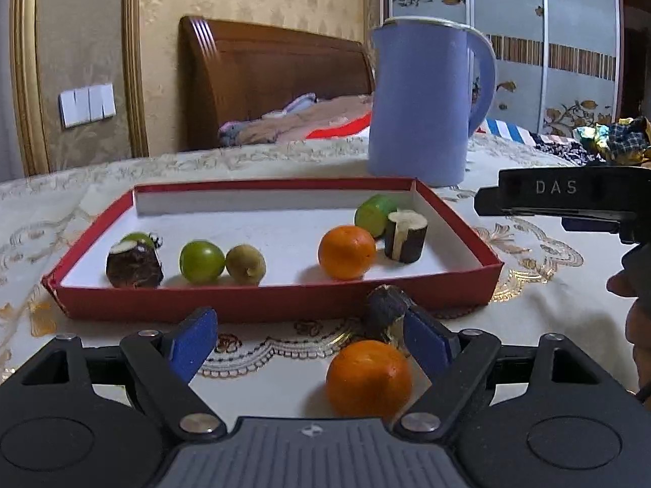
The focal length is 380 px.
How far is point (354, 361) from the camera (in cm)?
15.1
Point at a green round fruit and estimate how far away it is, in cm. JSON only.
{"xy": [201, 258], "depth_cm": 26.2}
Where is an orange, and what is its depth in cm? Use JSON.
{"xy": [369, 379], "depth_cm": 14.4}
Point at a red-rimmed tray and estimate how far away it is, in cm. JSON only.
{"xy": [285, 217], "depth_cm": 38.6}
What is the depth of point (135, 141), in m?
1.023
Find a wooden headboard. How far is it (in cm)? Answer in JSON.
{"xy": [248, 70], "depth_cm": 137.7}
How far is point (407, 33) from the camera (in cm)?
43.8
